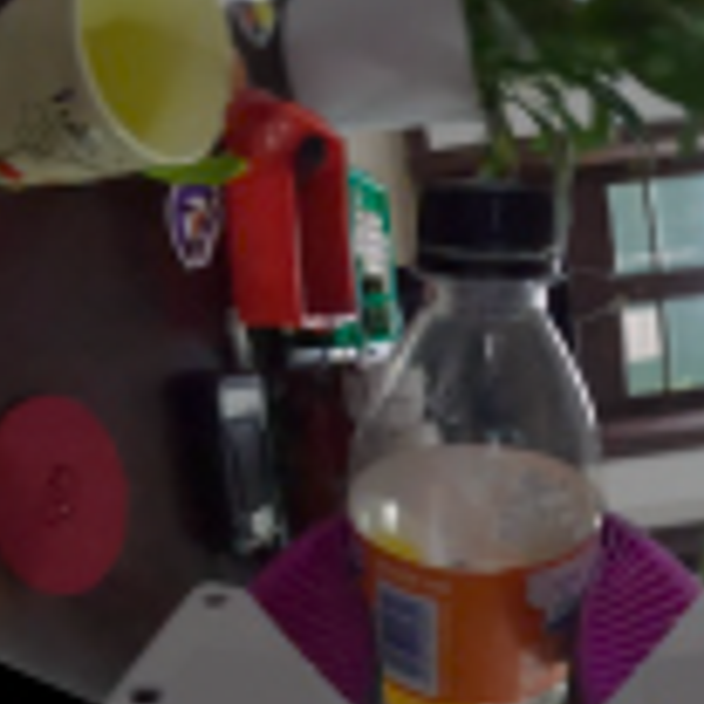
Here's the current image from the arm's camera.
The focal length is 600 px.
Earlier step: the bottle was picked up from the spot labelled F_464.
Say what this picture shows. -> A gripper with purple ridged pads is around a clear plastic bottle with an orange label and a black cap, with a cup, a red object and other items on a dark surface behind it.
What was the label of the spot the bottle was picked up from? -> F_464
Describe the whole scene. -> A clear bottle with a black cap and an orange label sits between the purple pads of a gripper. Behind it on a dark surface are a red round flat item, a black and silver object, a red object, a green packet or box, and a pale cup with a yellow inside. Green leaves and a dark frame with pale panes are in the background.
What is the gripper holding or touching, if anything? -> It appears to be holding a clear plastic bottle with an orange label.
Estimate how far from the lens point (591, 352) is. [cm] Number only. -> 345.2
